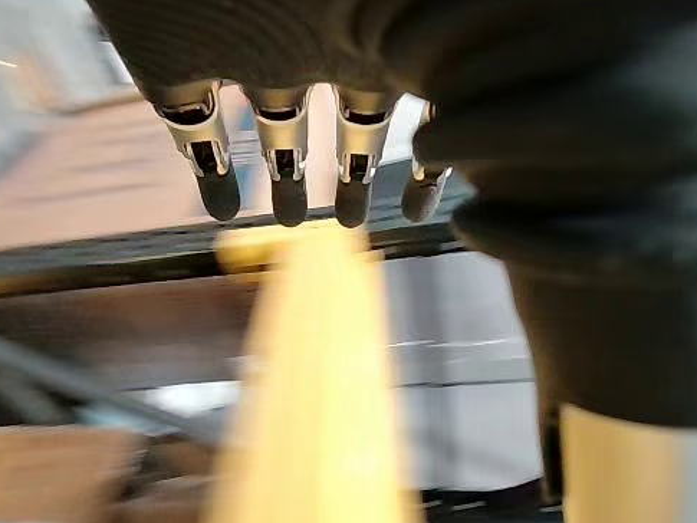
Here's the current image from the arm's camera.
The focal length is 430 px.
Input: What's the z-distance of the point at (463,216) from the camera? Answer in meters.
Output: 0.061 m
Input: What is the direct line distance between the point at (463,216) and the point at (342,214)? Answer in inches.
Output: 4.5 in
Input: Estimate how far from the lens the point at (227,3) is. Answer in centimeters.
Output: 6.3 cm
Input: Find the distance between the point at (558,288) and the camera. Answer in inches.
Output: 2.1 in
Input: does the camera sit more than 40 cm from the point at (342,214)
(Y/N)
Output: N
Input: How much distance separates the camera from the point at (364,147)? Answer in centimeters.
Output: 13.4 cm
